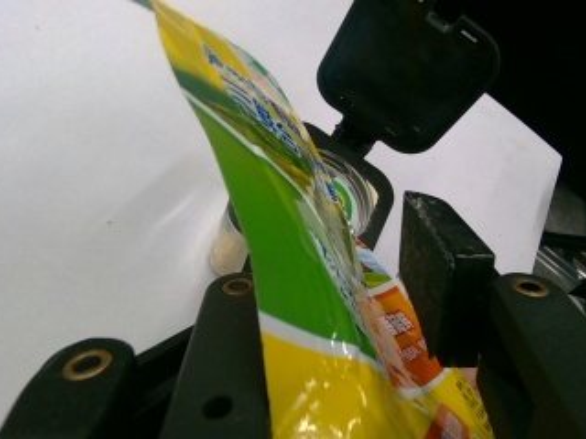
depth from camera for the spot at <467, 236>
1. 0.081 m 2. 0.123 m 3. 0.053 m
1.
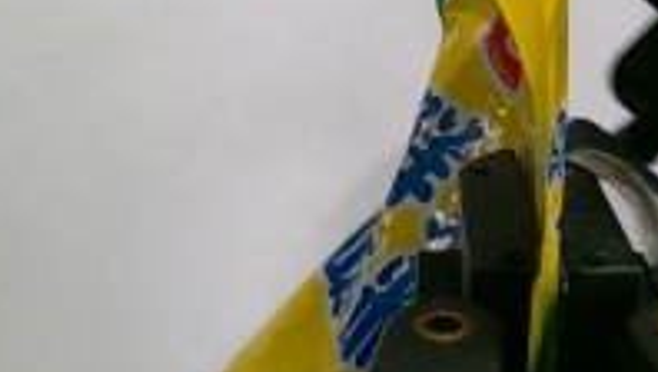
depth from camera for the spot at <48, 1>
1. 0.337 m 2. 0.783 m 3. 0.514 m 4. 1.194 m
1.
